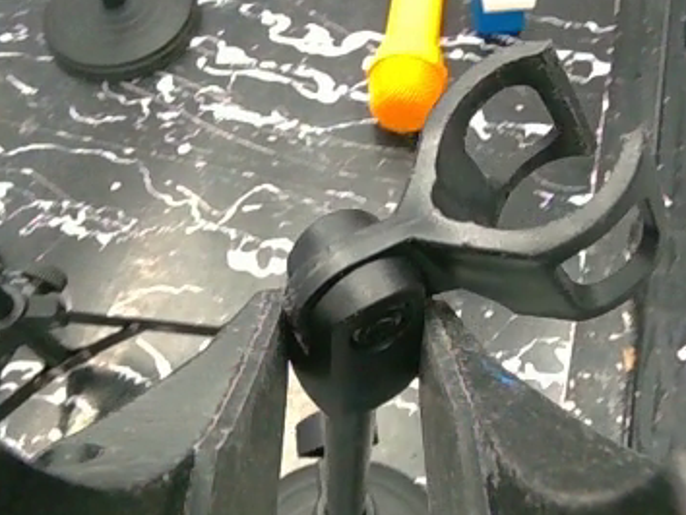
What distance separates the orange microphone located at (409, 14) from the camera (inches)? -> About 18.8 inches.
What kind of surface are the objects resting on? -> A dark, shiny tabletop
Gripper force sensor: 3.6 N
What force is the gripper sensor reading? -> 3.6 N
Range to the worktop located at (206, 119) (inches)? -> About 19.7 inches from the camera.
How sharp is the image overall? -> It is somewhat soft and grainy, with limited fine detail.
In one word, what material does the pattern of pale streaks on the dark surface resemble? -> Marble
